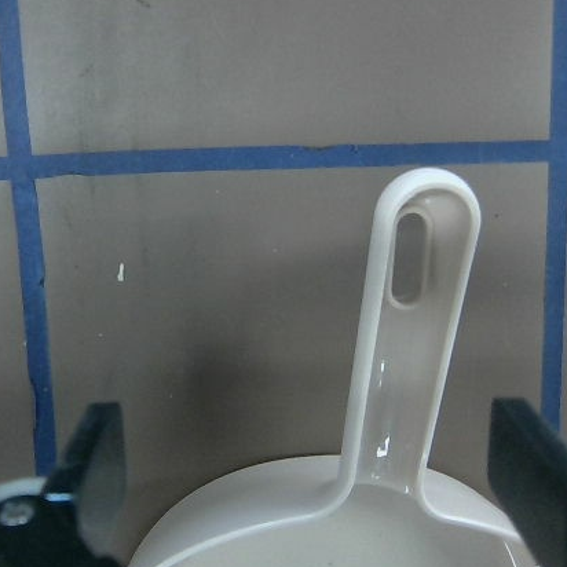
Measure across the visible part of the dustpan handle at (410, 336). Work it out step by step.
Actual span ≈ 15.0 cm
Endpoints: (389, 484), (434, 169)
Apparent span = √((434 − 389)² + (484 − 169)²) = 318 px
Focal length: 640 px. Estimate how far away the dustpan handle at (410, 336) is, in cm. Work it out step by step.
Distance = focal length × actual span ÷ apparent span = 640 × 15.0 ÷ 318 = 30.2 cm
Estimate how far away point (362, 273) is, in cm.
29.3
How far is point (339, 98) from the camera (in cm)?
28.1
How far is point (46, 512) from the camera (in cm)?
9.8
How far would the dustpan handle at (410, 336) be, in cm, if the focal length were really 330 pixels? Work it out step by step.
Distance = focal length × actual span ÷ apparent span = 330 × 15.0 ÷ 318 = 15.6 cm
